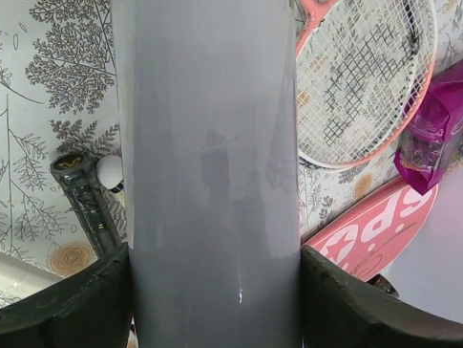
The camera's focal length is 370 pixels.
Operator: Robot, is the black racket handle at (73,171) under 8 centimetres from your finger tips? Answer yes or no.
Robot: no
